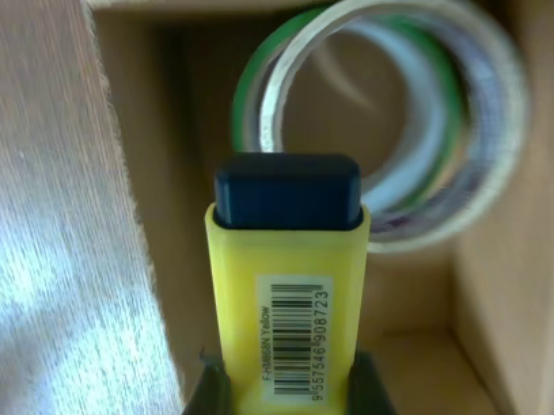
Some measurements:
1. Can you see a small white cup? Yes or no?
No.
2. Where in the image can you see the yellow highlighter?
(289, 284)
